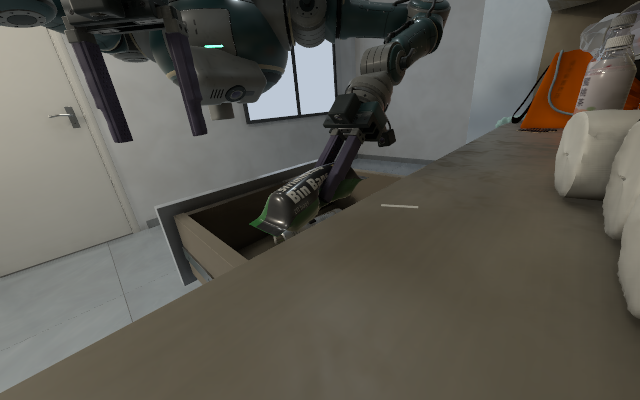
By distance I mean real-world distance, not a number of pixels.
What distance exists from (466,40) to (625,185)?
3.490 m

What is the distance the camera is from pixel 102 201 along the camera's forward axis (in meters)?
1.961

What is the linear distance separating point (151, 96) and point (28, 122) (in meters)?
0.775

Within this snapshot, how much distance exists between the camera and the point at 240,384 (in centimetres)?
9.6

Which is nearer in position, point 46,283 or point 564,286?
point 564,286

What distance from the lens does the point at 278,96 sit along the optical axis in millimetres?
2913

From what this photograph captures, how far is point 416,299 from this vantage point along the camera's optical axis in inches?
5.07

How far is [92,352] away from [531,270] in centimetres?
24.1

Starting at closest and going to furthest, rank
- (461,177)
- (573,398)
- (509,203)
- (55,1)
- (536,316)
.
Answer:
(573,398)
(536,316)
(509,203)
(461,177)
(55,1)

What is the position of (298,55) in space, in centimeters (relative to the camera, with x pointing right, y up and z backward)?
(-27.2, 182.7, -299.7)

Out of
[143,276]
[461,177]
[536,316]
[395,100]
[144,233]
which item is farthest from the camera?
[395,100]

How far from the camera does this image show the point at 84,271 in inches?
64.77

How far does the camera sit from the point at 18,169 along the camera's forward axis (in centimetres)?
162.1

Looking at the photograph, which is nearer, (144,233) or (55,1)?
(55,1)

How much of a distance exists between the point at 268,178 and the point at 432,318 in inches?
16.46

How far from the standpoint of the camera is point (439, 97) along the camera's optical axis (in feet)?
10.176

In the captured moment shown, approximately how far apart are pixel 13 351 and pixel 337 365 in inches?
72.14

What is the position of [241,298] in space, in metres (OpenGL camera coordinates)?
(-0.047, -0.058, -0.140)

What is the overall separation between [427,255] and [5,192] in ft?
8.627

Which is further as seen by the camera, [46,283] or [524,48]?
[46,283]

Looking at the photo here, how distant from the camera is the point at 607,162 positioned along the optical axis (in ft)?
0.622

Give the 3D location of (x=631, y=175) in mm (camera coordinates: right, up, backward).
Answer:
(198, 16, -150)

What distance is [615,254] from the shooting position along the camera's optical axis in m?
0.149
